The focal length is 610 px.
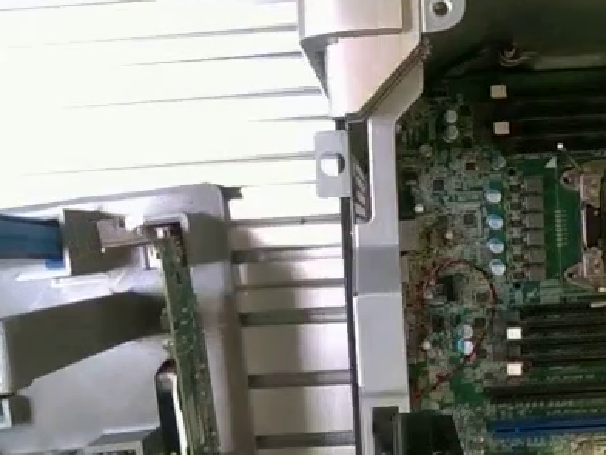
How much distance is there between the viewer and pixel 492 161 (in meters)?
0.347

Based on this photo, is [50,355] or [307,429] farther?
[307,429]

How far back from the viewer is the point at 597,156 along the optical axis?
341 millimetres

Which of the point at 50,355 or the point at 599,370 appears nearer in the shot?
the point at 50,355

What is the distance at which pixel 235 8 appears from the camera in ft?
1.285

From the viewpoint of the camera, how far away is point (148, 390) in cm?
38.1

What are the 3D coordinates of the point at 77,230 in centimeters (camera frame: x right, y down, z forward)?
(-12.8, 0.2, 36.6)

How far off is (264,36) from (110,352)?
21.8cm

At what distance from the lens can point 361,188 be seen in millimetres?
227

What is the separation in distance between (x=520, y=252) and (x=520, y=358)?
6.2cm

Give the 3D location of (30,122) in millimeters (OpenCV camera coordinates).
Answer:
(-170, -65, 409)

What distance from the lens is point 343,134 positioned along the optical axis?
226 mm

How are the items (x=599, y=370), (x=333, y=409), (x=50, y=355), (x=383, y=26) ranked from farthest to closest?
(x=333, y=409)
(x=599, y=370)
(x=50, y=355)
(x=383, y=26)

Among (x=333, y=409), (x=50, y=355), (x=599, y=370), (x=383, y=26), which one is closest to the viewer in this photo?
(x=383, y=26)

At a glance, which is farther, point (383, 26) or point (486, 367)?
point (486, 367)

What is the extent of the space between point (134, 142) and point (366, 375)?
25.1 centimetres

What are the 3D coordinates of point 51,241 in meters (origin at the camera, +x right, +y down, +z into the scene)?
(-0.139, 0.008, 0.355)

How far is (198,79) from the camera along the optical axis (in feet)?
1.293

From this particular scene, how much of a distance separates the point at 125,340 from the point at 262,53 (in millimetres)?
193

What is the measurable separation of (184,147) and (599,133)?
0.251m

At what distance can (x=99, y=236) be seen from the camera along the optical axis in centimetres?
38.3

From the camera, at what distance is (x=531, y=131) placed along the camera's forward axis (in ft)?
1.125

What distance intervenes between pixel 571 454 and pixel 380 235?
0.726 feet
